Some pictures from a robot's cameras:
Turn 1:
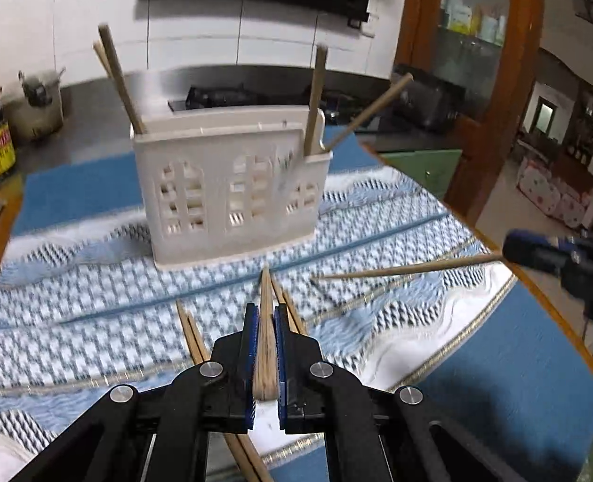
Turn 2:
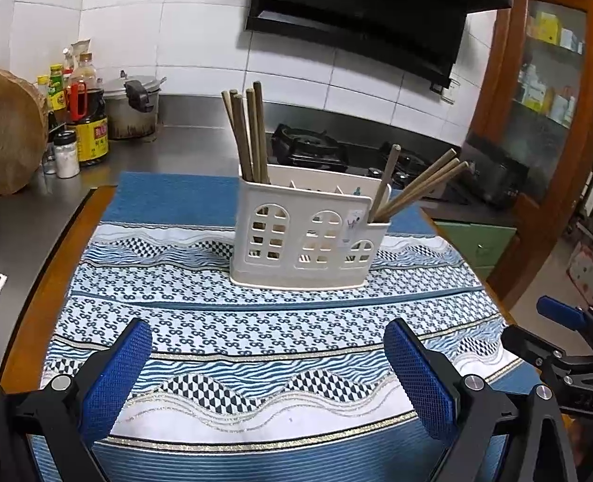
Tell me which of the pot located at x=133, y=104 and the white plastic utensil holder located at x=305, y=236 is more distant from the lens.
The pot
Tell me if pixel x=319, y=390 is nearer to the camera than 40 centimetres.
Yes
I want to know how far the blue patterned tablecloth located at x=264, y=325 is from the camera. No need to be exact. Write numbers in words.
Thirty-three centimetres
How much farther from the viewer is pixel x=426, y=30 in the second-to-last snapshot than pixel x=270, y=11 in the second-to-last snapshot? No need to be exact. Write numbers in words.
Twenty-two centimetres
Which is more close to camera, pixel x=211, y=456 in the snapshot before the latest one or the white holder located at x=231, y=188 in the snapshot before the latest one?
Pixel x=211, y=456 in the snapshot before the latest one
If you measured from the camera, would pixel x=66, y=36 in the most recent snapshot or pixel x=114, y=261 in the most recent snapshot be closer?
Pixel x=114, y=261 in the most recent snapshot
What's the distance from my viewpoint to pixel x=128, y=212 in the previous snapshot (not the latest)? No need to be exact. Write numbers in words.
Thirty-four centimetres
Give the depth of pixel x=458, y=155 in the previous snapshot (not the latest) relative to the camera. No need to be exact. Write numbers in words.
One hundred nine centimetres
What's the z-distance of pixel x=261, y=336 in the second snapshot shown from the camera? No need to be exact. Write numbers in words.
Thirty-one centimetres
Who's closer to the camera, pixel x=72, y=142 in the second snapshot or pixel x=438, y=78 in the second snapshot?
Pixel x=72, y=142 in the second snapshot
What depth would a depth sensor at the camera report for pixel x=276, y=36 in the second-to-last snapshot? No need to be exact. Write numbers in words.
Ninety-one centimetres
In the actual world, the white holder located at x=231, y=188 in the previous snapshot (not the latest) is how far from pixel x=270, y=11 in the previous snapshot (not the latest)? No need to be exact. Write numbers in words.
Ninety-nine centimetres
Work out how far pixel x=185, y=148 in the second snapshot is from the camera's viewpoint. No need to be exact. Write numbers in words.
Seventy-seven centimetres
